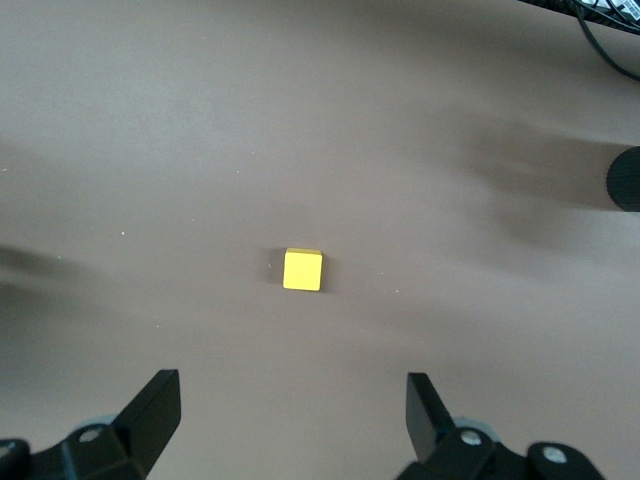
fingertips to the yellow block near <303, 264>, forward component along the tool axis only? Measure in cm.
35.7
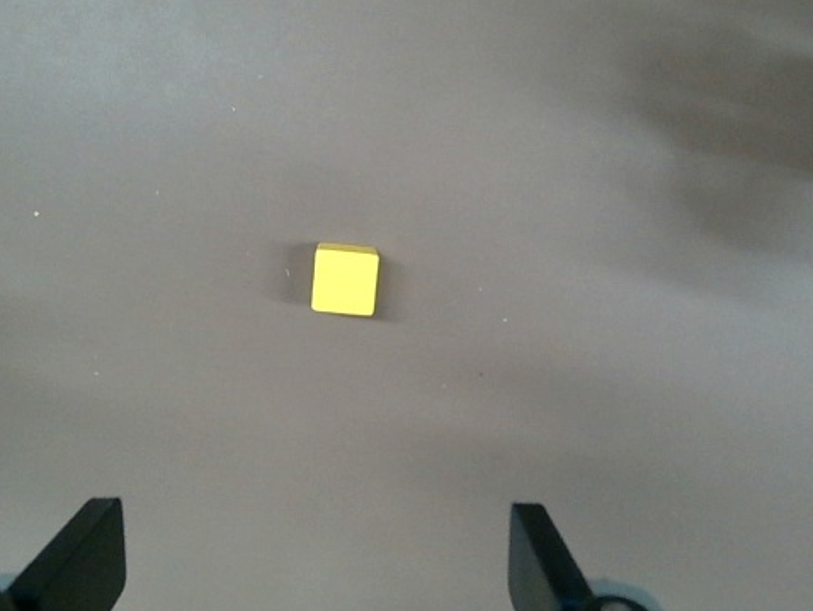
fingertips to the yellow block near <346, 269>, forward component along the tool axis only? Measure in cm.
35.7
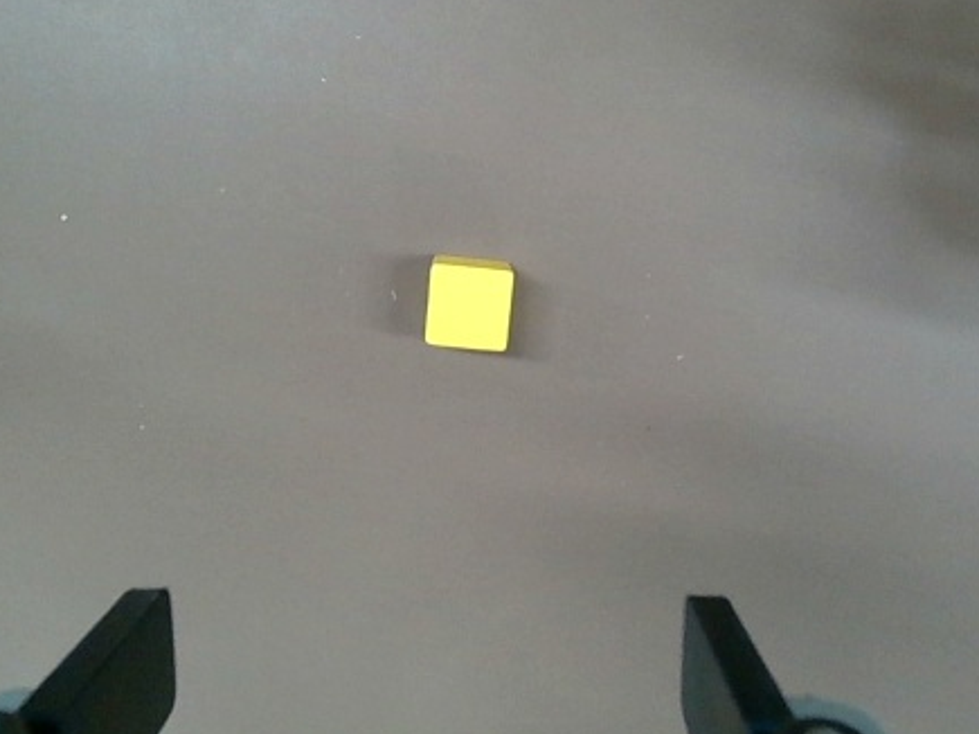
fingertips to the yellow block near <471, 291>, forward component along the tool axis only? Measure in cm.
36.0
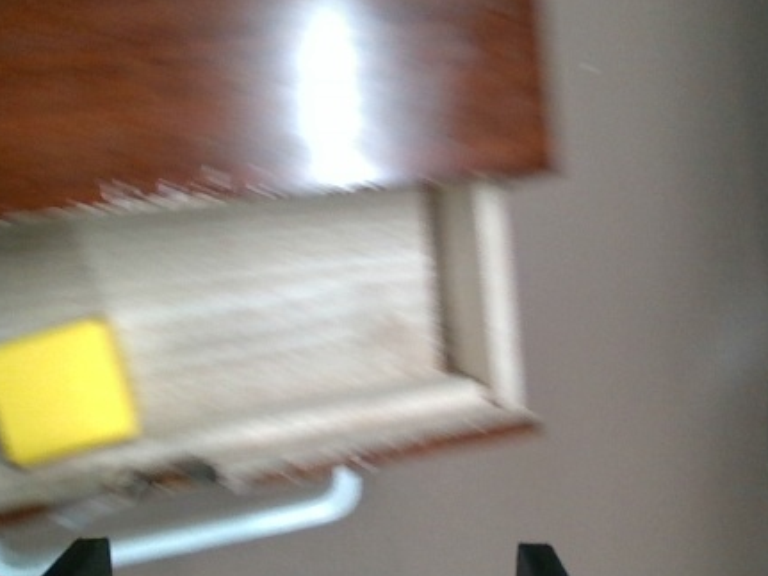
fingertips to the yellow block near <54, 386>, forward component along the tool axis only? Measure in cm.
13.4
